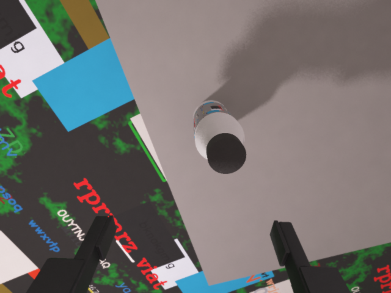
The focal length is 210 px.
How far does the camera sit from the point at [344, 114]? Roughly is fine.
11 in.
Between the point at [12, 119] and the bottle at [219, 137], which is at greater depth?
The point at [12, 119].
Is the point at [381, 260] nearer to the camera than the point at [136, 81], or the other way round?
The point at [136, 81].
